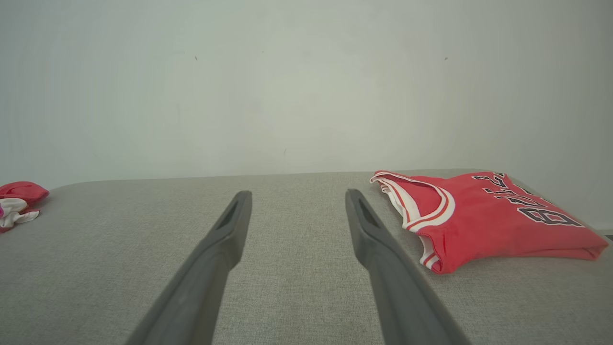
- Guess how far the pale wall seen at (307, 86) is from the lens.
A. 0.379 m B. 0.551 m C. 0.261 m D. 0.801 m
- B.
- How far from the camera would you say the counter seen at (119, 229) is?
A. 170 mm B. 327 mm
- B.
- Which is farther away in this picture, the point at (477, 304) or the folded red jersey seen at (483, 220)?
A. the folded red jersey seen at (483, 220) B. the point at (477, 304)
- A.
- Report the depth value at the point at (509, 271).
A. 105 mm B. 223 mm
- B.
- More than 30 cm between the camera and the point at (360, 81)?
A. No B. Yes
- B.
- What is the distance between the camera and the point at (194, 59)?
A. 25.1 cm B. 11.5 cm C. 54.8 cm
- C.
